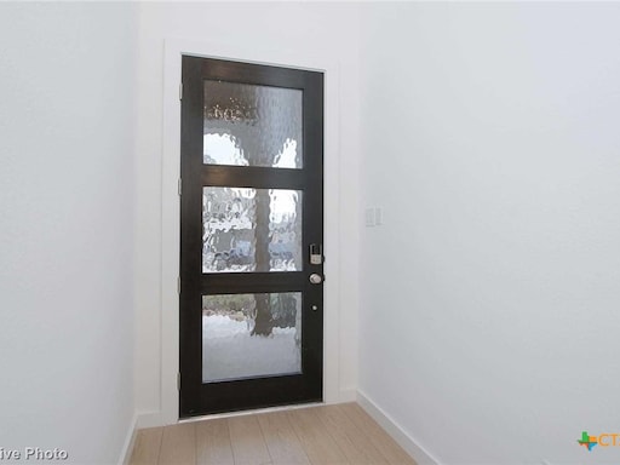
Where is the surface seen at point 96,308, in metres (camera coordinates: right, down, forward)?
(-0.74, 0.26, 1.10)

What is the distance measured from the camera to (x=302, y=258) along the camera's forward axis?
7.39 ft

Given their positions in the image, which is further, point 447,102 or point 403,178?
point 403,178

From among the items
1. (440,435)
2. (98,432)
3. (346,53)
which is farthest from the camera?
(346,53)

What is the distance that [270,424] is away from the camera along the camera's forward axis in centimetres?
198

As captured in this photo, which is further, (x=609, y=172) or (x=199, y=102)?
(x=199, y=102)

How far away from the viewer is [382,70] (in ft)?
7.09

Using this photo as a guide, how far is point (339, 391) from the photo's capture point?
7.52 feet

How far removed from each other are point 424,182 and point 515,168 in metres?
0.51

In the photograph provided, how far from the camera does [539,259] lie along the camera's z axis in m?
1.19

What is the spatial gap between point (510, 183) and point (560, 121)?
25 cm

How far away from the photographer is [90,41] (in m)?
1.04

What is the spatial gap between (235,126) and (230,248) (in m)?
0.79

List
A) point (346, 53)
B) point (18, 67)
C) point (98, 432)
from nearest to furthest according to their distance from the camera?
point (18, 67) < point (98, 432) < point (346, 53)

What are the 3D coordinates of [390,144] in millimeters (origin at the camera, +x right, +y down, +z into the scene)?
(479, -532, 2049)

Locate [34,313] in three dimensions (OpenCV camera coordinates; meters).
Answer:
(-0.62, 0.18, 0.70)

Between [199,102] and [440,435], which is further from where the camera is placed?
[199,102]

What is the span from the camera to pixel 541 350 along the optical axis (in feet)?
3.88

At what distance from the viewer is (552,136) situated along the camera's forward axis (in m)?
1.16

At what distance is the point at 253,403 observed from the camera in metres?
2.12

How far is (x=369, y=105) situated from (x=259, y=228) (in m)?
1.11

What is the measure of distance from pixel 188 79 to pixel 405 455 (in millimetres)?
2473

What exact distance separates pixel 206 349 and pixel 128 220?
0.93 metres
